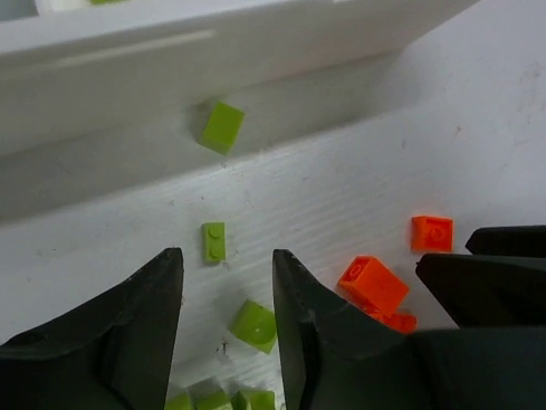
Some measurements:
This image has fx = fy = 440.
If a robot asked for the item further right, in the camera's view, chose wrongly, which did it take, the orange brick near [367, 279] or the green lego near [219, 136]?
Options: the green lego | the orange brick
the green lego
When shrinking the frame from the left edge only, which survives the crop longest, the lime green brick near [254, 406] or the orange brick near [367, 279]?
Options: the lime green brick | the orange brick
the orange brick
